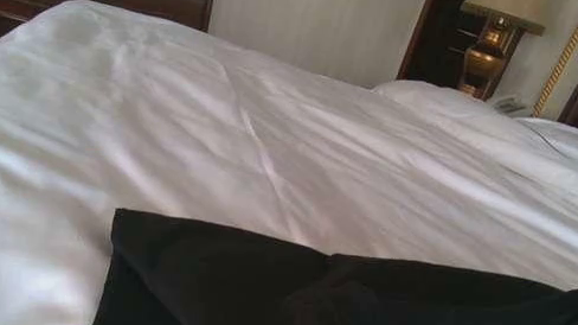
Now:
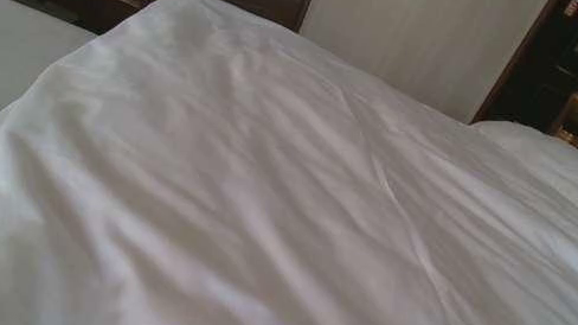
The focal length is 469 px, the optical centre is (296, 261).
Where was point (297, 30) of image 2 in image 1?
[205, 25]
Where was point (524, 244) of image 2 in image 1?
[382, 161]
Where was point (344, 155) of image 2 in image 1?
[213, 110]
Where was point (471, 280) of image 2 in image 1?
[316, 182]
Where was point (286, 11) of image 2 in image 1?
[190, 11]
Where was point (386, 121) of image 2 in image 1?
[268, 86]
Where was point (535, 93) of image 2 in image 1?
[444, 57]
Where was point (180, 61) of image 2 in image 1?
[60, 54]
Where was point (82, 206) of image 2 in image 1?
out of view
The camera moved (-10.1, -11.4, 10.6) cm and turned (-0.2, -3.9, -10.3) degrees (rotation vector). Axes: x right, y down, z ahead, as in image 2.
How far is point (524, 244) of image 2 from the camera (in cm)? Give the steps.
Same point in image 1: (382, 161)
Lens distortion: small
Without the rotation = (382, 161) rotated by (0.2, 3.9, 10.3) degrees = (432, 178)
Shift in x = 432 − 524 = -92 px
Pixels from centre = 432 − 296 = 136 px
Depth = (focal length × move right − pixels from centre × move ahead) ÷ shift = (469 × (-10.1) − 136 × 10.6) ÷ (-92) = (-4736.9 − 1441.6) ÷ (-92) = -6178.5 ÷ (-92) = 67.2 cm
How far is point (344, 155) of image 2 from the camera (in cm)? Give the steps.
Same point in image 1: (213, 110)
Lens distortion: small
Without the rotation = (213, 110) rotated by (0.2, 3.9, 10.3) degrees = (274, 100)
Shift in x = 274 − 344 = -70 px
Pixels from centre = 274 − 296 = -22 px
Depth = (focal length × move right − pixels from centre × move ahead) ÷ shift = (469 × (-10.1) − (-22) × 10.6) ÷ (-70) = (-4736.9 − (-233.2)) ÷ (-70) = -4503.7 ÷ (-70) = 64.3 cm
